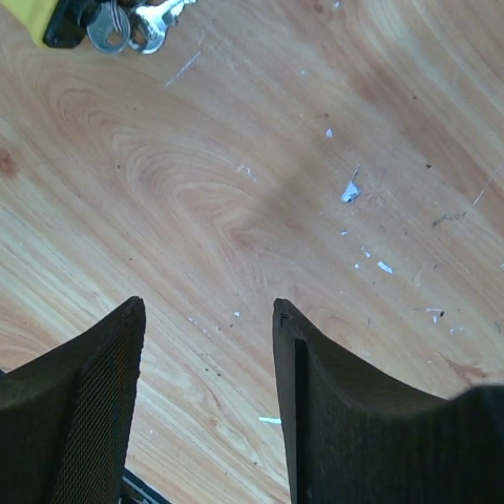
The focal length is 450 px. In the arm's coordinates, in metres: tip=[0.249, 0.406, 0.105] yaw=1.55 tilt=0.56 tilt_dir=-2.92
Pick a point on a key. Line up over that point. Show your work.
Key: at (147, 21)
Spot straight below the gripper: (240, 237)
Gap right in the picture ≈ -0.040 m
Gap up in the picture ≈ 0.096 m
Picture right, in the arm's axes = (cos(yaw), sin(yaw)) = (cos(1.55), sin(1.55)) = (0.021, 1.000)
Picture up, in the arm's axes = (-sin(yaw), cos(yaw)) = (-1.000, 0.021)
Move = gap right × picture right + gap up × picture up = -0.040 × (0.021, 1.000) + 0.096 × (-1.000, 0.021) = (-0.097, -0.038) m
Goal = tip + move = (0.249, 0.406) + (-0.097, -0.038) = (0.152, 0.368) m
Length of the move = √((-0.097)² + (-0.038)²) = 0.104 m
Lined up already (within 0.02 m)? 0.104 ≥ 0.02, so no
